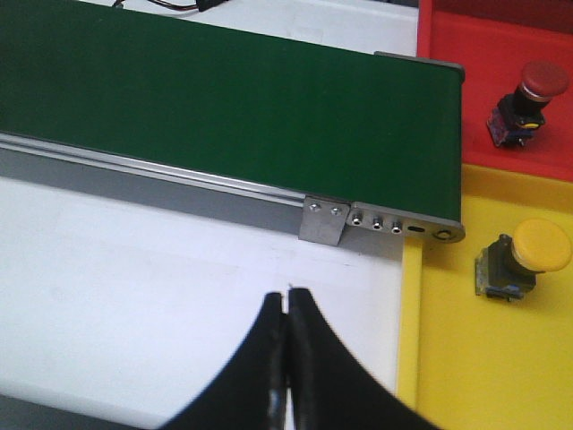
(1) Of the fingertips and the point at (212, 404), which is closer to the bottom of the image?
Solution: The point at (212, 404).
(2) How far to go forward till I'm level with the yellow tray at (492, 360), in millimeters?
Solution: 170 mm.
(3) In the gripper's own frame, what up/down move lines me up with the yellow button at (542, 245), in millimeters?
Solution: 58 mm down.
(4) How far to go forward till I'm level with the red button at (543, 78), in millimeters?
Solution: 285 mm.
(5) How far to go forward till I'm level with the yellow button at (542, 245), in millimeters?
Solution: 169 mm.
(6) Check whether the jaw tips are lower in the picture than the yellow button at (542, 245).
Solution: Yes.
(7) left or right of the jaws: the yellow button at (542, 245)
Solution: Right.
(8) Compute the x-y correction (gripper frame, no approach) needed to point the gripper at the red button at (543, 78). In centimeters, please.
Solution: 21.0 cm right and 4.0 cm up.
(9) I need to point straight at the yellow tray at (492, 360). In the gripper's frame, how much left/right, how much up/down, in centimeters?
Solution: 15.0 cm right and 15.2 cm down.
